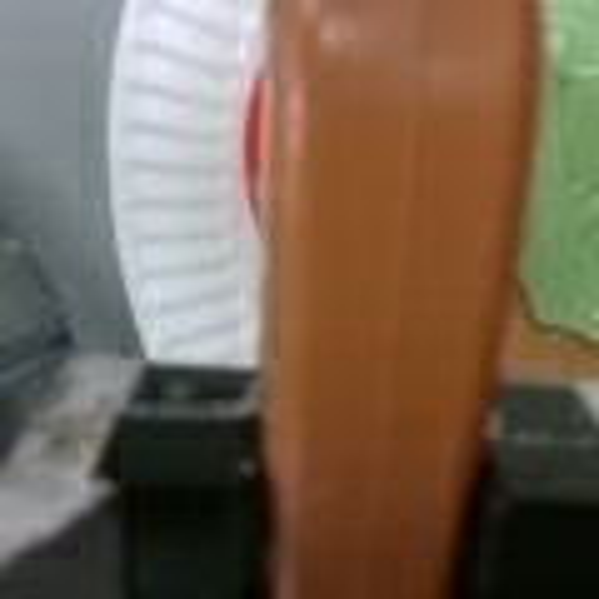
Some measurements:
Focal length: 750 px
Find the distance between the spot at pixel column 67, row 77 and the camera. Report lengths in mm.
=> 212 millimeters.
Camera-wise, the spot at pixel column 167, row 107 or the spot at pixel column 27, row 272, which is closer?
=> The spot at pixel column 167, row 107.
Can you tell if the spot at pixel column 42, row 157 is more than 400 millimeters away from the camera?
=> No.
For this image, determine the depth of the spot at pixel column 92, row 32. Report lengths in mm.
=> 204 millimeters.
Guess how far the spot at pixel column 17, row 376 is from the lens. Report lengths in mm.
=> 222 millimeters.
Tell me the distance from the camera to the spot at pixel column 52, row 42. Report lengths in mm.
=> 212 millimeters.
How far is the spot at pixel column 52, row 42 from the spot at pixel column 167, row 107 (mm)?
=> 58 millimeters.
